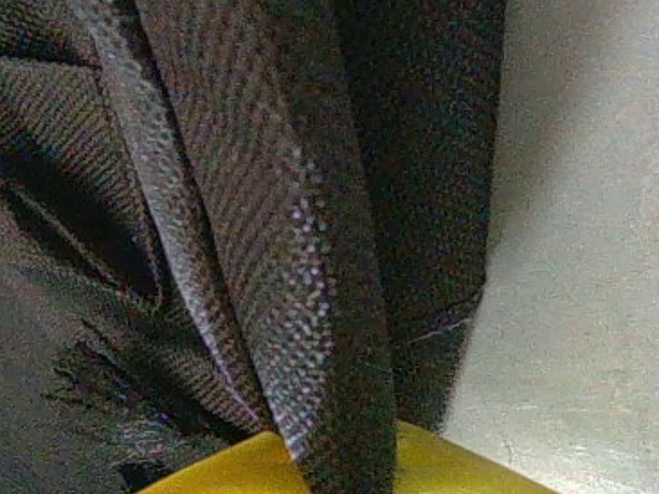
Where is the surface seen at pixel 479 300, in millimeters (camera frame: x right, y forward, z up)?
(21, 100, -7)

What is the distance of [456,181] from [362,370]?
28 millimetres

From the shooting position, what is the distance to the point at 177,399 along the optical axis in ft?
0.491

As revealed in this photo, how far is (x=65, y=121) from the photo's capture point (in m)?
0.133

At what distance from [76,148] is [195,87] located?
6.9cm

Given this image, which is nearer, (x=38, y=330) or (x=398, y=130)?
(x=398, y=130)

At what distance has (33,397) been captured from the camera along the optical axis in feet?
0.639

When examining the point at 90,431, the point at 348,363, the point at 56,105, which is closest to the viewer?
the point at 348,363

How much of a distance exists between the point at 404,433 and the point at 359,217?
29mm

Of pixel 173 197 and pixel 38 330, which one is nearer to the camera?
pixel 173 197

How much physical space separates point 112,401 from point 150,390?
0.015m

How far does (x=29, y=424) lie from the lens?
20.2 cm

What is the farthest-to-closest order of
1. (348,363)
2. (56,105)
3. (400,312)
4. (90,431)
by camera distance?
1. (90,431)
2. (56,105)
3. (400,312)
4. (348,363)

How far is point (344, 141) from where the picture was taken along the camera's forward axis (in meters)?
0.071

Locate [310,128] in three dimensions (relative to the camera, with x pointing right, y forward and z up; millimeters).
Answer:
(-2, 69, 12)

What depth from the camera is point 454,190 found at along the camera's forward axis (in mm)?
91

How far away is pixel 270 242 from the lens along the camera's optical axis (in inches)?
3.04

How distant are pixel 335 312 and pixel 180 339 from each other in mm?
73

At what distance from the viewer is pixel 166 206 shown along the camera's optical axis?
9.2 centimetres

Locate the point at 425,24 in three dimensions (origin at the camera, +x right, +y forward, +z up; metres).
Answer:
(0.011, 0.080, 0.026)

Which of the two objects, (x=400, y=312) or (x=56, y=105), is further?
(x=56, y=105)

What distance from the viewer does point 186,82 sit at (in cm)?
7.7
